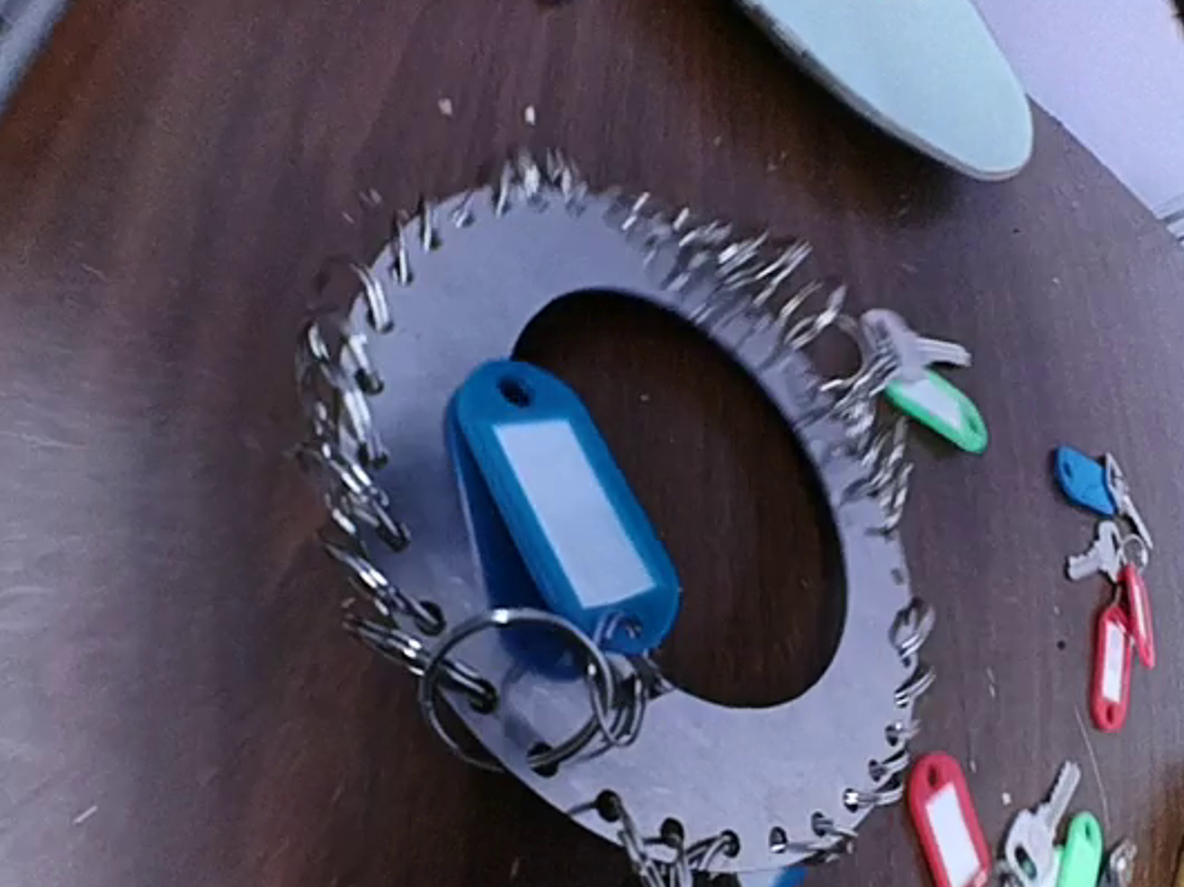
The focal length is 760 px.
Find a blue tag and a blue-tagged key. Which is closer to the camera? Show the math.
Blue tag: pixel (564, 539), depth ≈ 12.0 cm
Blue-tagged key: pixel (1080, 477), depth ≈ 26.7 cm
Depths: 12.0 < 26.7
Closer: blue tag
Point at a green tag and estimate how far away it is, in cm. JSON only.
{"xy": [932, 403], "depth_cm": 21.8}
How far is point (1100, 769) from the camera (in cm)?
23.9
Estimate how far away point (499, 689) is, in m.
0.122
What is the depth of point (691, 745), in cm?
14.2
